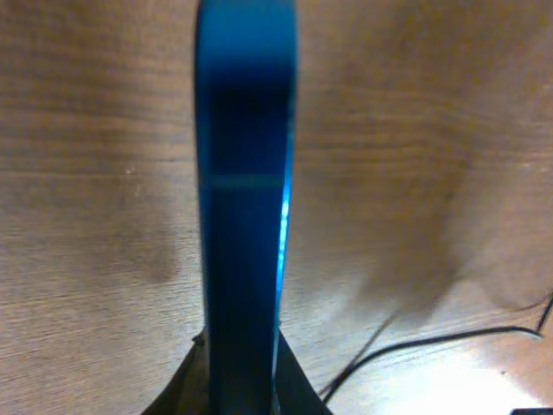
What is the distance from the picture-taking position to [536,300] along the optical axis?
0.400m

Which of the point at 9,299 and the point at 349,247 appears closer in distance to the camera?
the point at 9,299

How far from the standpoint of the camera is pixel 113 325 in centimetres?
16.6

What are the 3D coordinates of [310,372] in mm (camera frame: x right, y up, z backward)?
(23, -114, -258)

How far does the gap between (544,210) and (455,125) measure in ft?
0.533

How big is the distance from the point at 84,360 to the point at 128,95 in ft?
0.401

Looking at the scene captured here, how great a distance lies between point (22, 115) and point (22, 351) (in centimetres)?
10.0

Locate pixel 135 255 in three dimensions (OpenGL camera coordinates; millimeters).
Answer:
(-61, -21, -158)

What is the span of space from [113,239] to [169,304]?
47mm

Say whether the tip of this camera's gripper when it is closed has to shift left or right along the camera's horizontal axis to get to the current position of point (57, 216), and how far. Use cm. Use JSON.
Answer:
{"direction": "left", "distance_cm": 7.5}

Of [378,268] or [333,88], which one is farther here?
[378,268]

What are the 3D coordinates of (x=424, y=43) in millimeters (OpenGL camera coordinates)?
(72, 80, -188)

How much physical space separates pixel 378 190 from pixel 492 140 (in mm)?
93

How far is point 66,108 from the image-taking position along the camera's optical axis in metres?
0.122

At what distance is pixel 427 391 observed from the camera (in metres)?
0.368

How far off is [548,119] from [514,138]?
0.034 metres

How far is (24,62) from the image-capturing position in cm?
11.1

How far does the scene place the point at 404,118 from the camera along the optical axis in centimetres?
20.2

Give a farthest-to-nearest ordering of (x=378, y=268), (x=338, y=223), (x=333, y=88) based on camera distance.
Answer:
1. (x=378, y=268)
2. (x=338, y=223)
3. (x=333, y=88)

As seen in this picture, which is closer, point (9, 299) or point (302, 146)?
point (9, 299)

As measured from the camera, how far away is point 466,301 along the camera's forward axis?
0.326 meters

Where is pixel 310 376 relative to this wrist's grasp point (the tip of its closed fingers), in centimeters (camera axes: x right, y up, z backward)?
(3.1, -8.3, -16.6)

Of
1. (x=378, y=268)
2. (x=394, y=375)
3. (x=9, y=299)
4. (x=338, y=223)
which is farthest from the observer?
(x=394, y=375)

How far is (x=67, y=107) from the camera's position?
12.2cm

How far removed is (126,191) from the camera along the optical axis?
14.4 centimetres

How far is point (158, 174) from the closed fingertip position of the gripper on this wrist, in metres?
0.081

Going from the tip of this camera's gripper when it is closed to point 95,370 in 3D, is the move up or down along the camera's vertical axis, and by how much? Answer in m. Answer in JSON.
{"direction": "down", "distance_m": 0.044}
